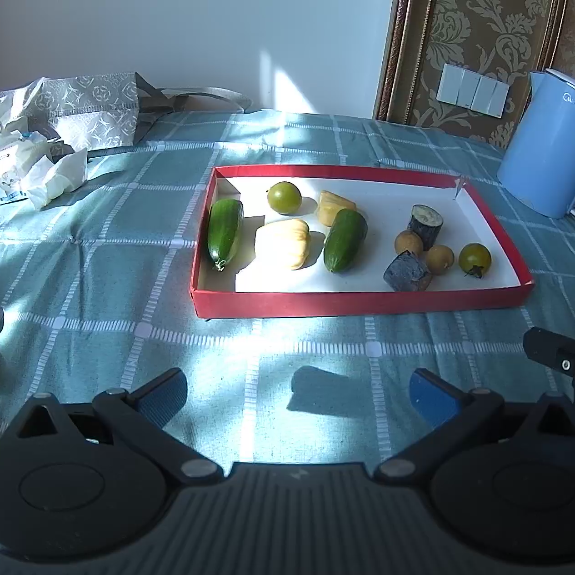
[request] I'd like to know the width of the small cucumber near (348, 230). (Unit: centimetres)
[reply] roughly 3.0 centimetres
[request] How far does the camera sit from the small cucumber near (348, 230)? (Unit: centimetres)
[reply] That's 29.5 centimetres.
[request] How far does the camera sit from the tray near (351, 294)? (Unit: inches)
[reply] Close to 9.8 inches.
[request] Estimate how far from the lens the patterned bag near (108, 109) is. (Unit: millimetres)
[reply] It's roughly 409 millimetres from the lens.
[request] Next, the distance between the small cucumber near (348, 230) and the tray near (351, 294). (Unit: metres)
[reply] Somewhere around 0.072 metres.
